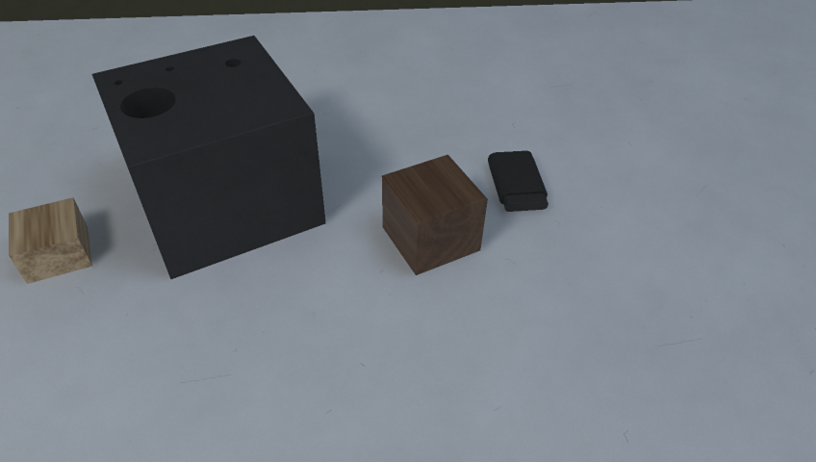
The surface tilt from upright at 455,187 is 90°.
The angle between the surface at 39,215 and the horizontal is 0°.
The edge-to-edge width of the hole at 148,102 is 2.7 cm.
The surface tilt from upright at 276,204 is 0°.
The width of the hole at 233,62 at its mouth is 0.9 cm.
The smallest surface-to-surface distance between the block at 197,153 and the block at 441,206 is 3.3 cm.
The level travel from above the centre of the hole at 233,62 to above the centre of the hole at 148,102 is 5.2 cm.
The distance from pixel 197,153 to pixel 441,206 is 12.0 cm.
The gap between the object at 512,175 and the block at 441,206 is 2.9 cm.
